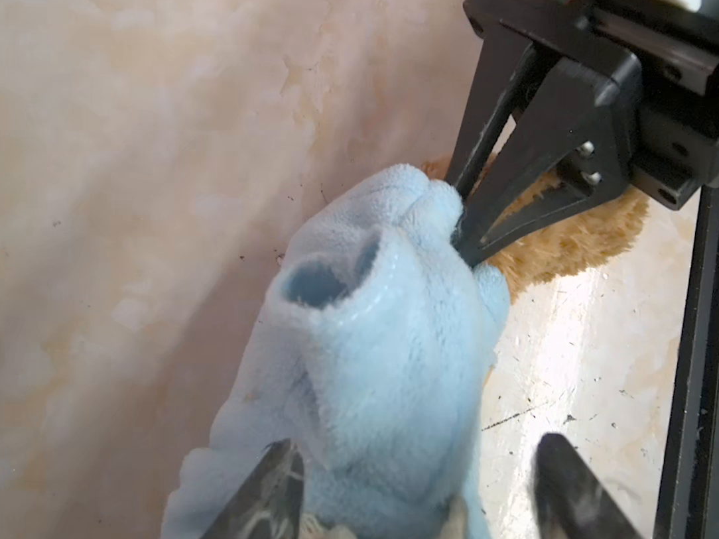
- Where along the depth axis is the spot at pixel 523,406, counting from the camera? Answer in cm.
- 24.3 cm
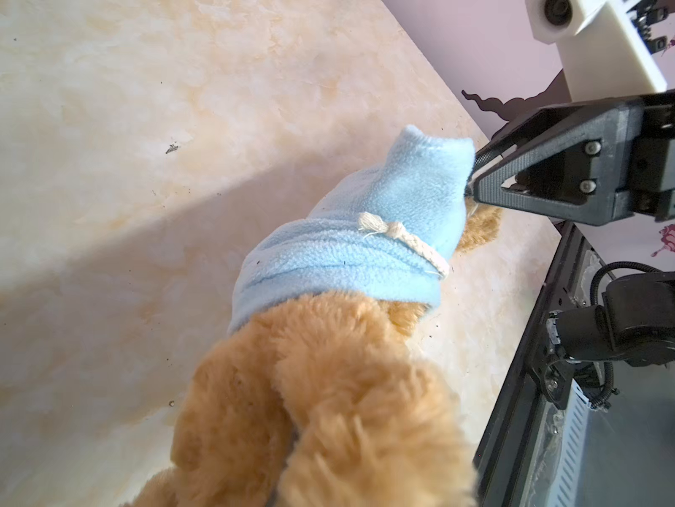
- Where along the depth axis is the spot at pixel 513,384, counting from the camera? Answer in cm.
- 37.0 cm
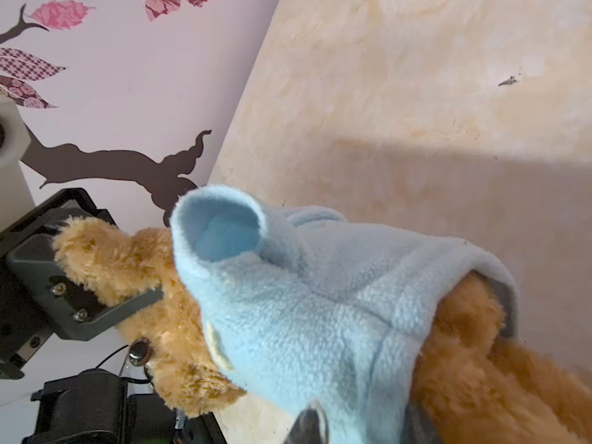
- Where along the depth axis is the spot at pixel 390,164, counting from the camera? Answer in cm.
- 32.2 cm
